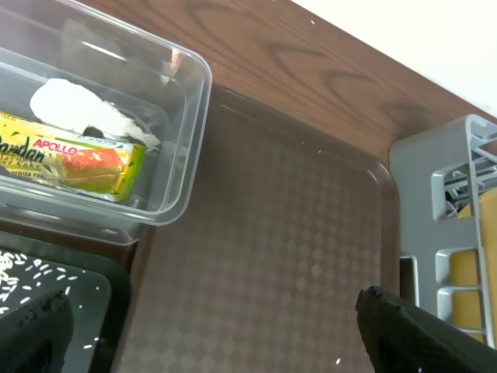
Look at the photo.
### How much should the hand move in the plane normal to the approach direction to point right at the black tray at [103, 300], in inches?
left: 3.6 in, down: 5.1 in

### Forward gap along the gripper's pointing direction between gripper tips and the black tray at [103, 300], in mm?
132 mm

